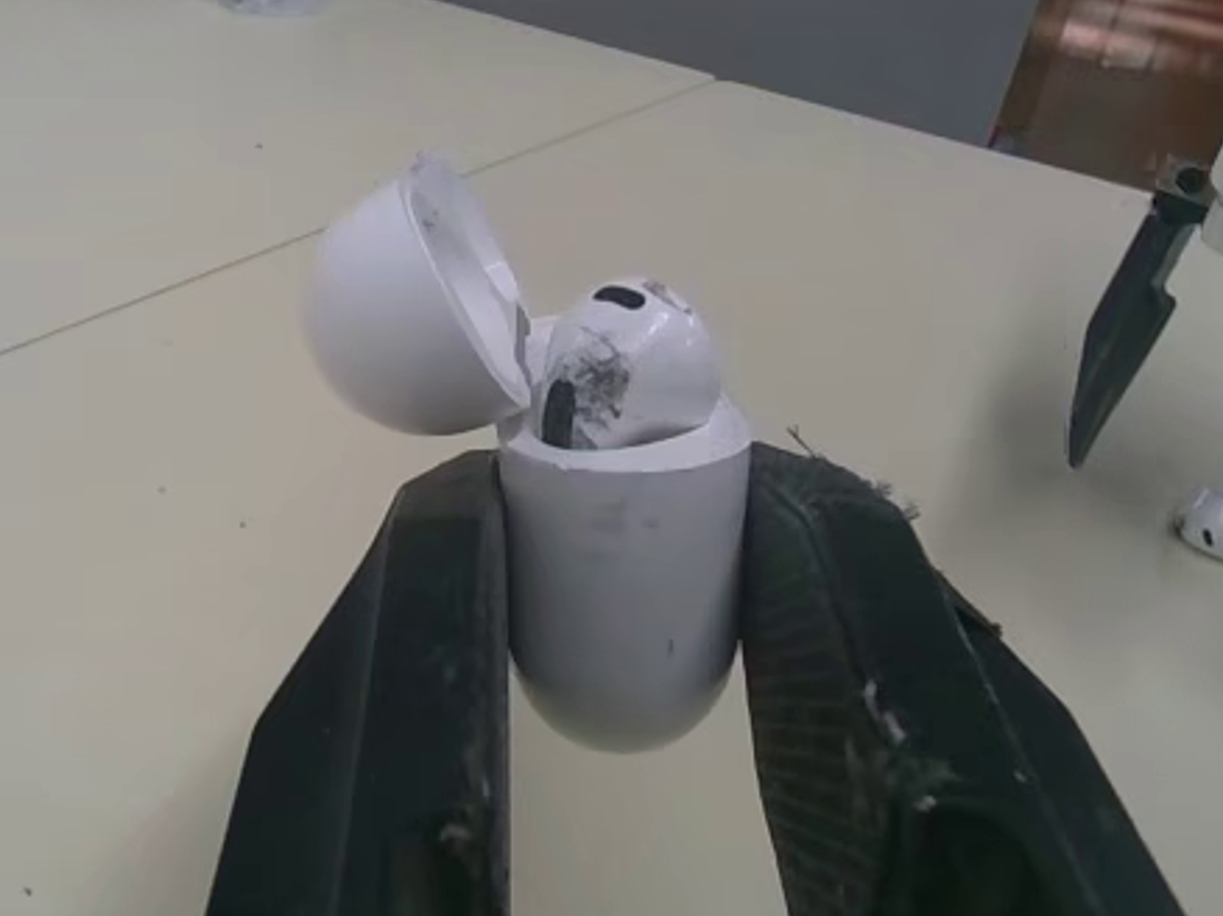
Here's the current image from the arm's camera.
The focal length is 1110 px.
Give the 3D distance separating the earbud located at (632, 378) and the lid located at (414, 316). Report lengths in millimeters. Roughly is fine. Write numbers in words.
Sixteen millimetres.
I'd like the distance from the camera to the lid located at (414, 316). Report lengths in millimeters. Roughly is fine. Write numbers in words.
Eighty millimetres.
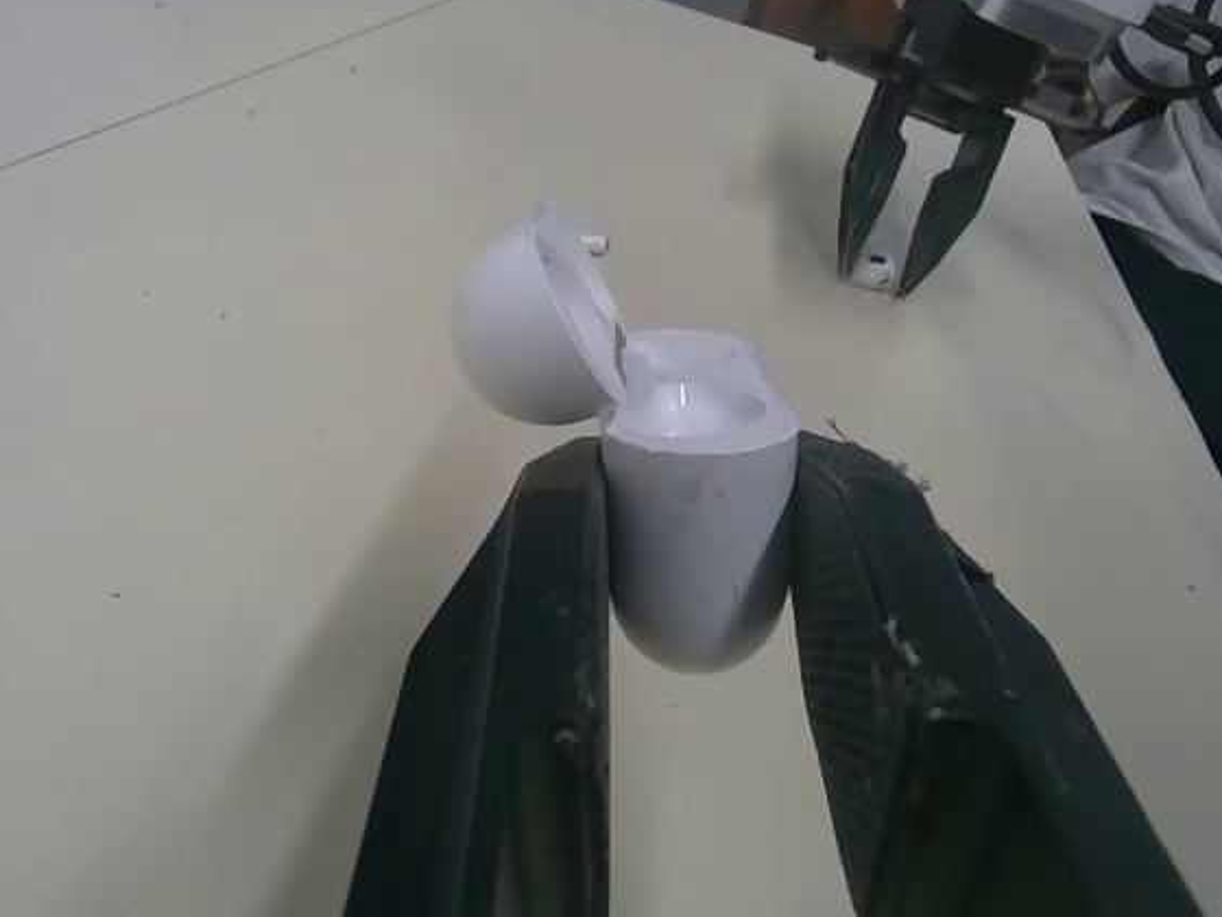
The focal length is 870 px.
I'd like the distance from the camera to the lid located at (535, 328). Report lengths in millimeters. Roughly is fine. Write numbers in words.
Eighty-six millimetres.
